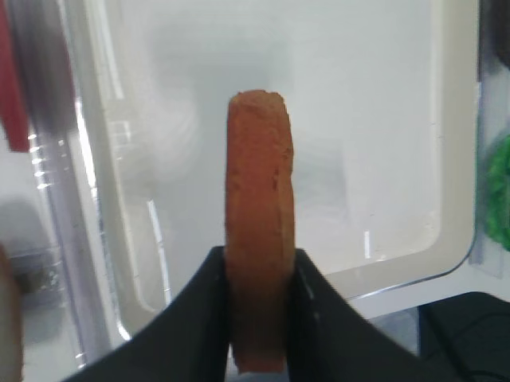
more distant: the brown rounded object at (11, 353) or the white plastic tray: the white plastic tray
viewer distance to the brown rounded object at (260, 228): 8.9 centimetres
